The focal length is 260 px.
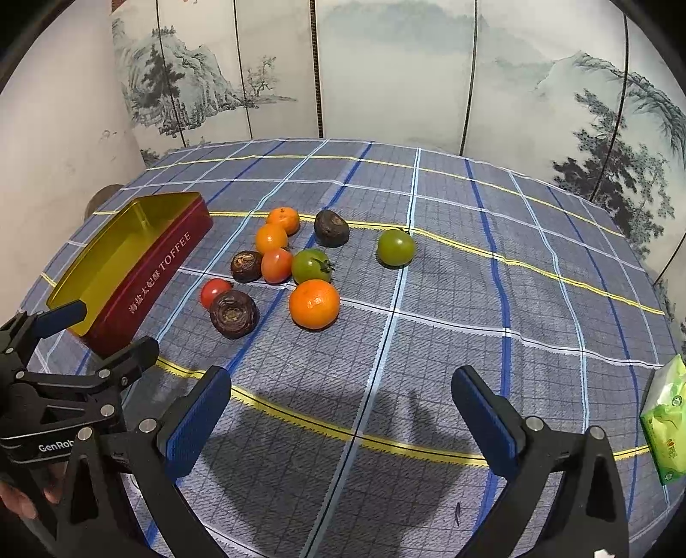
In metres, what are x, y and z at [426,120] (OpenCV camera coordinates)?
(0.276, -0.549, 0.686)

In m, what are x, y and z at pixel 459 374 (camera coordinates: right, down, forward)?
(0.048, 0.034, 0.095)

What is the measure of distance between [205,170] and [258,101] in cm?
71.1

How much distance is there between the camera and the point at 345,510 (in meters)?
0.123

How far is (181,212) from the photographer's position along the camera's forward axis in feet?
0.853

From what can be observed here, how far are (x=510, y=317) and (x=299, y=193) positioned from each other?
0.314 metres

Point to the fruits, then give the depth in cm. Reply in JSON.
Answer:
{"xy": [296, 262], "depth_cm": 22.5}

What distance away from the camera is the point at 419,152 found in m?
0.476

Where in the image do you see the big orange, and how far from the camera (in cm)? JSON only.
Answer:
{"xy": [314, 304], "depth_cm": 19.5}

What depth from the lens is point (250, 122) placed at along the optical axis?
1.005m

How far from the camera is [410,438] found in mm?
154

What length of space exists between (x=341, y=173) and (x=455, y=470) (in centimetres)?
41.9

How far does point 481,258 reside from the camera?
0.262 metres

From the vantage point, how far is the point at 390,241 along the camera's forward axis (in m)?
0.240

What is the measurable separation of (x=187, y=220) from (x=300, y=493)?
0.302 m

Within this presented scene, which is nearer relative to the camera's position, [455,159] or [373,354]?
[373,354]

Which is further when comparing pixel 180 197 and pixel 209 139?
pixel 209 139

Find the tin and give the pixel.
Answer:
[129,262]

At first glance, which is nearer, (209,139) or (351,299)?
(351,299)

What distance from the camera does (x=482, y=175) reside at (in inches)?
16.25
